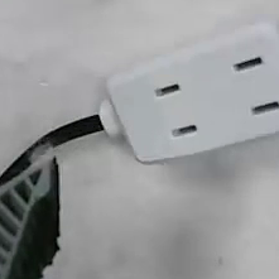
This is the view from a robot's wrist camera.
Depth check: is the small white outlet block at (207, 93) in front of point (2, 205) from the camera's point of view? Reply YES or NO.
NO

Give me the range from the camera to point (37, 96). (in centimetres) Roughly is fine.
19 centimetres

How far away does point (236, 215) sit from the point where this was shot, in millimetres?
178 millimetres

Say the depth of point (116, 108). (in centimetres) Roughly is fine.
15 centimetres

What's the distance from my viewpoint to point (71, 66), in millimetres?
177 millimetres

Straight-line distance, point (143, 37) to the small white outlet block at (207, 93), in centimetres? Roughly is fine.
3 centimetres

